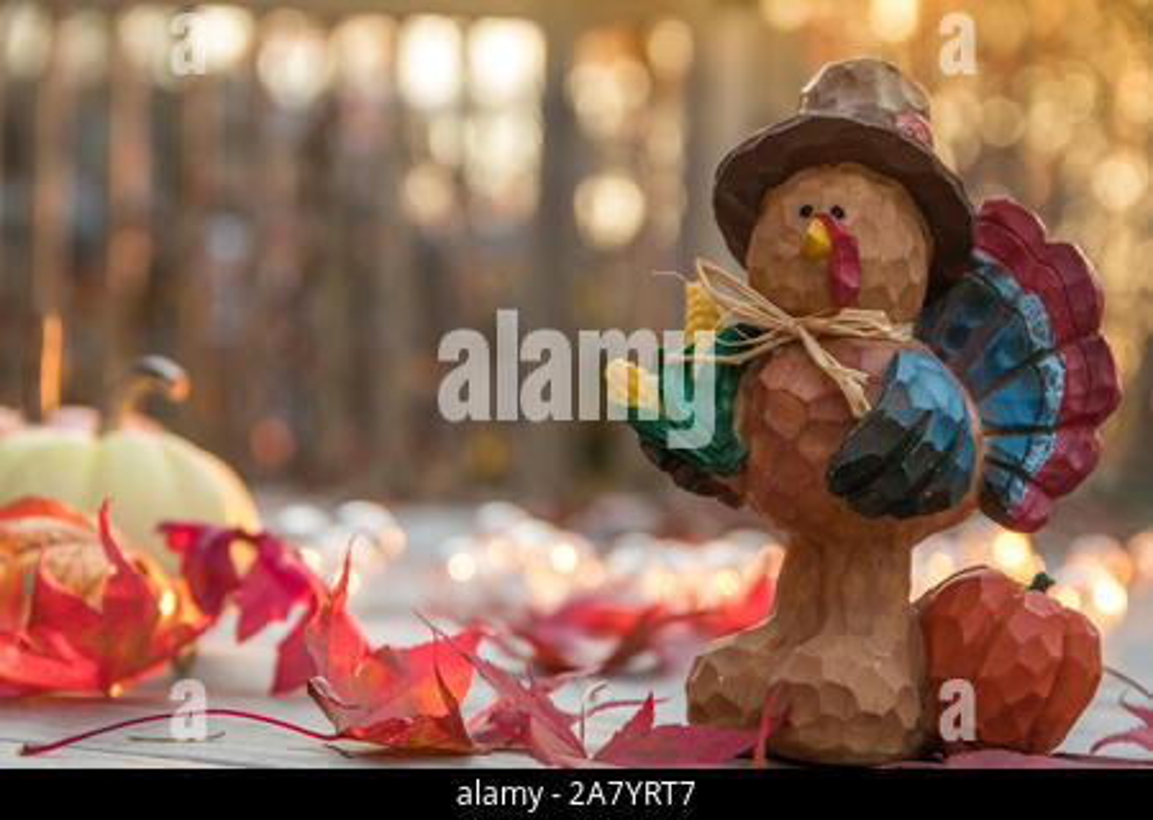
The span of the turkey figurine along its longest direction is 5.9 in.
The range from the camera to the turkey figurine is 18.7 in.
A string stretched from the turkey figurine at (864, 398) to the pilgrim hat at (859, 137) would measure 2.2 in.
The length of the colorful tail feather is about 2.8 in.
